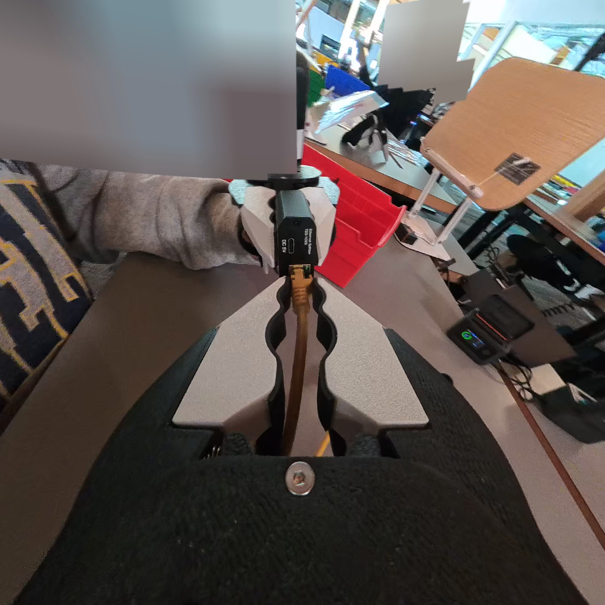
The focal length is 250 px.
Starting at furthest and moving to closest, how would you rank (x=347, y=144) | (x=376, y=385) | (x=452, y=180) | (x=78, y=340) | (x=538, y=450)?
(x=347, y=144)
(x=452, y=180)
(x=538, y=450)
(x=78, y=340)
(x=376, y=385)

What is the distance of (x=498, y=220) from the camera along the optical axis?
9.943ft

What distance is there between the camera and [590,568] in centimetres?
26.5

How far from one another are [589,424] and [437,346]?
22.2 centimetres

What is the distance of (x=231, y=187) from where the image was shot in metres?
0.213

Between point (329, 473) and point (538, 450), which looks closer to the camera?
point (329, 473)

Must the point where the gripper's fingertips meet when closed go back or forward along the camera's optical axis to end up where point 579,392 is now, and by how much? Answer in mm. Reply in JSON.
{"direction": "forward", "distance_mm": 231}

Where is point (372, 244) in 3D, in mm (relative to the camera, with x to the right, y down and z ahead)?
(150, -125, 542)

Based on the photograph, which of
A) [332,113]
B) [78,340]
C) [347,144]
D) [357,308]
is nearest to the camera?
[357,308]

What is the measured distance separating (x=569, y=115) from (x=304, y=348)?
2.172 ft

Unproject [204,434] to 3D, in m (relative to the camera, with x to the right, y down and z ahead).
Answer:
(-0.024, 0.032, 0.062)

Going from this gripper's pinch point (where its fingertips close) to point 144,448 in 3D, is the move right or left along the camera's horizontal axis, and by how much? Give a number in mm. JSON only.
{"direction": "left", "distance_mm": 36}

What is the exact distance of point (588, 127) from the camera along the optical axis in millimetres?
420

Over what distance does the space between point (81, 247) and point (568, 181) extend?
16.620 feet

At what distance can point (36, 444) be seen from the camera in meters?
0.178

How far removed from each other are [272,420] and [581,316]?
407.4 cm

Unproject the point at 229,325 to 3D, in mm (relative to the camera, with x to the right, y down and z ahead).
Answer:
(-28, 9, 98)

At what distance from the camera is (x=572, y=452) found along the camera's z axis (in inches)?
14.44

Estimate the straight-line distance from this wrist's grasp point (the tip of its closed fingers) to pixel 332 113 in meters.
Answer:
0.801

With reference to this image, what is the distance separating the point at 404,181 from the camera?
74.9cm

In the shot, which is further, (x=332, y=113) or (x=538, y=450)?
(x=332, y=113)

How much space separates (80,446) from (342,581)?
0.232 metres

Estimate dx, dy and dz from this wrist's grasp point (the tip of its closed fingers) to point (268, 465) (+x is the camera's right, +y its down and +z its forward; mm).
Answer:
(-7, 47, -101)

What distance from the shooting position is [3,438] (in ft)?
0.571

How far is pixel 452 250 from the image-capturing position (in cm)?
72.1

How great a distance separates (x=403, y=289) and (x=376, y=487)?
1.582ft

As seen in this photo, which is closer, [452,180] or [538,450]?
[538,450]
